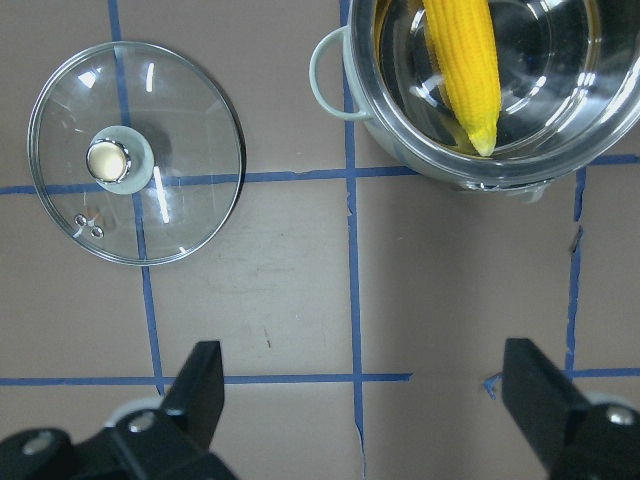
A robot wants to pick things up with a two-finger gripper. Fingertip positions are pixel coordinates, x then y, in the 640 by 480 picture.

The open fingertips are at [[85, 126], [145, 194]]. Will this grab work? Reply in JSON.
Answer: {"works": true}

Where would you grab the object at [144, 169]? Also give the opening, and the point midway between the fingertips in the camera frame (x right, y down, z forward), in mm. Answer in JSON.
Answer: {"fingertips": [[84, 175], [162, 143]], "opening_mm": 89, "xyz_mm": [-207, -79, 471]}

